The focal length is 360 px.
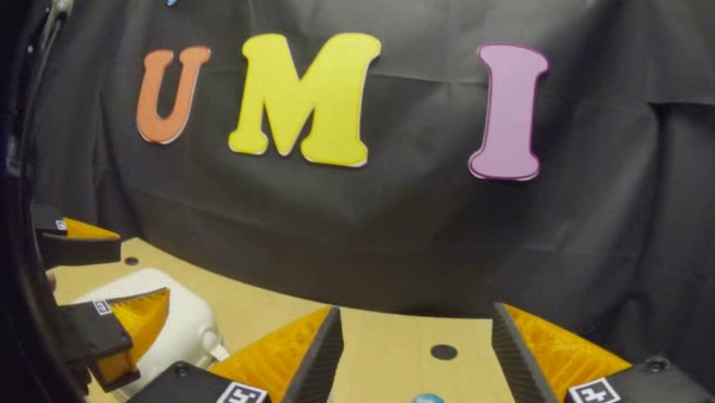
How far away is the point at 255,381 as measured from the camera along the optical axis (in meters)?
0.091

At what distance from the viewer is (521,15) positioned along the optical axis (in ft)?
2.106

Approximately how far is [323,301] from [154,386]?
82.3cm

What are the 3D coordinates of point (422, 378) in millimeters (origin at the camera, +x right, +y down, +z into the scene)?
(105, 364, 565)

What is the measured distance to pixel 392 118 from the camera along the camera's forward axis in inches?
28.95

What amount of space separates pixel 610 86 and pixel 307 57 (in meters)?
0.728

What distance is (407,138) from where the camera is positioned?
0.732m

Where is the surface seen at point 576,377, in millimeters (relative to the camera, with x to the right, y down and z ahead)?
(61, 60, 78)

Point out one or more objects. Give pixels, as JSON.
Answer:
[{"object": "suitcase", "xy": [183, 326]}]

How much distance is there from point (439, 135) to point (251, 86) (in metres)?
0.465

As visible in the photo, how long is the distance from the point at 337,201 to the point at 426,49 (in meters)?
0.423

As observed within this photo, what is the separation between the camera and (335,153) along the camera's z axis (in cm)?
77.5

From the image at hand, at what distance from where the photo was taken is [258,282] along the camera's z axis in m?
0.901

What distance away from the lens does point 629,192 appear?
0.669 metres

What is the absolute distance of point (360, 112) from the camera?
748 millimetres
